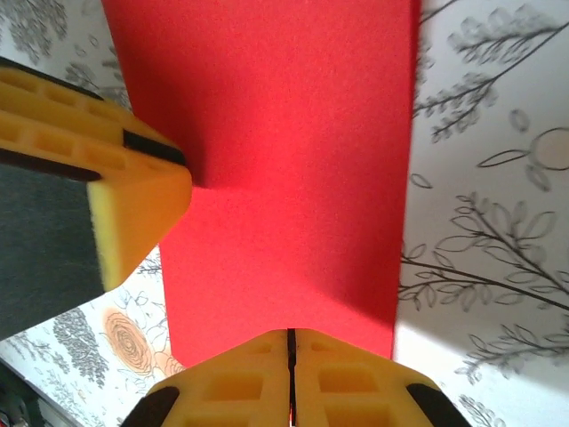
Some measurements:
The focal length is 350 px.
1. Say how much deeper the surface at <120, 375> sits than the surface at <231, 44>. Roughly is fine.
4 inches behind.
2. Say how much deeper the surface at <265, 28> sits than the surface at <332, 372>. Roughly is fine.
1 inch behind.
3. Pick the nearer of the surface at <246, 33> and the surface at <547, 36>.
The closer one is the surface at <547, 36>.
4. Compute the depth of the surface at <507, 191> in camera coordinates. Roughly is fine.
Looks like 3 inches.
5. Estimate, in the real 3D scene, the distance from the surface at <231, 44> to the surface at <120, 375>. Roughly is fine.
Roughly 8 inches in a straight line.
